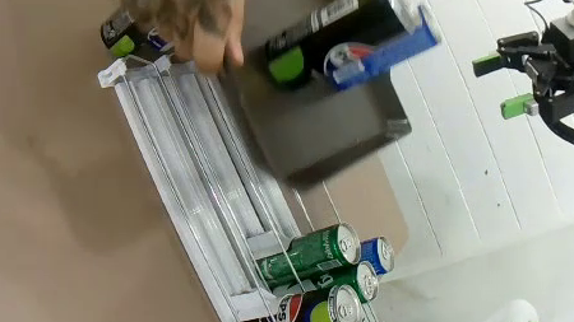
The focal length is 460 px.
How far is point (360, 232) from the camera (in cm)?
88.9
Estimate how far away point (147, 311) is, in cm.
43.5
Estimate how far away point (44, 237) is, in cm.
36.3
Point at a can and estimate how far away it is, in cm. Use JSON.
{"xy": [329, 248], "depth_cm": 51.8}
